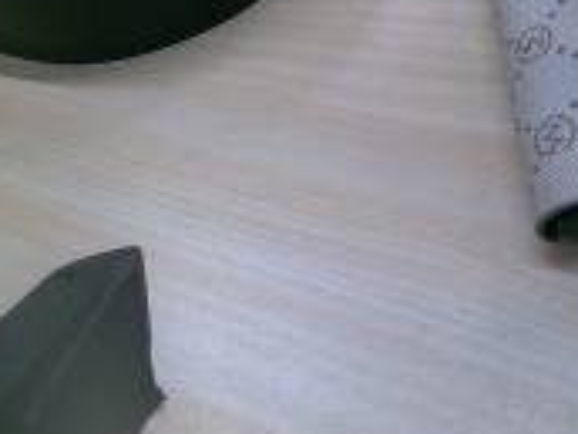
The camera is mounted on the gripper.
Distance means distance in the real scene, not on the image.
measured distance point (246, 425) to point (324, 368) ... 19 millimeters
spatial distance point (492, 328) to point (391, 348) ... 21 millimeters
direct distance point (378, 5)–point (310, 287) ... 86 millimeters
point (378, 5) to point (324, 368) depth separation ... 50 millimeters
point (492, 328) depth value ... 142 millimeters
point (102, 227) distance to camera ... 190 millimeters
